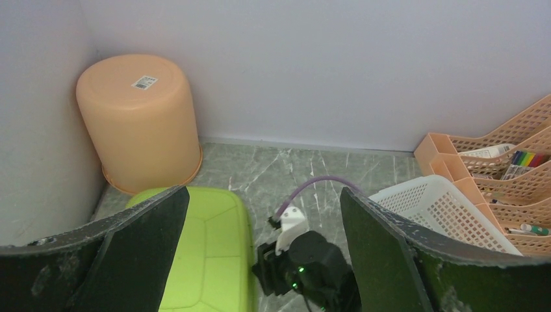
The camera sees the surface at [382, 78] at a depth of 69.0 centimeters.
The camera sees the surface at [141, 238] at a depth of 9.8 centimeters.
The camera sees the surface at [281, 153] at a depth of 80.9 centimeters.
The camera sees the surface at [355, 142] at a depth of 86.1 centimeters.
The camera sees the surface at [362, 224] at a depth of 11.2 centimeters.
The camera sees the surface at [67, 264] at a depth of 6.3 centimeters.
